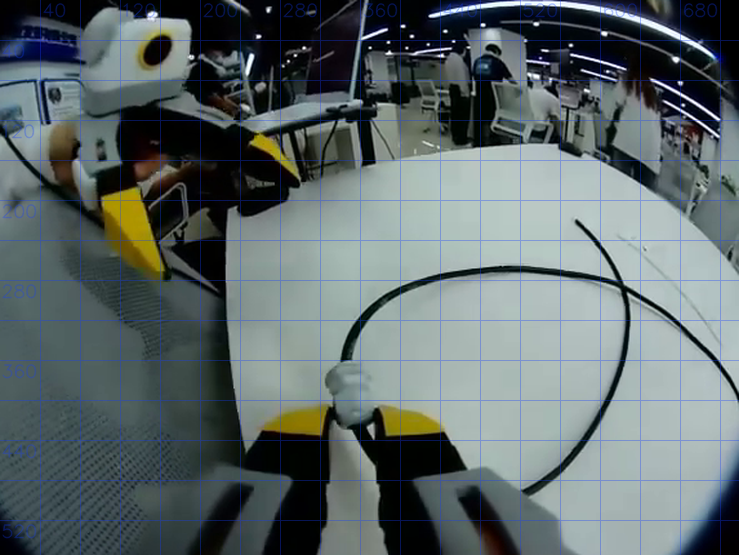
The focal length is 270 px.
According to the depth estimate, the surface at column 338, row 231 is 14 inches from the camera.
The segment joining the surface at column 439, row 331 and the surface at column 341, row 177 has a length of 16 inches.
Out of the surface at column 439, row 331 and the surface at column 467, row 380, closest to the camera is the surface at column 467, row 380.
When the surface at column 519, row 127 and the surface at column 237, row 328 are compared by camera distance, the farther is the surface at column 519, row 127.
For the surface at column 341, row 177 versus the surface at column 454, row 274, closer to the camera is the surface at column 454, row 274.
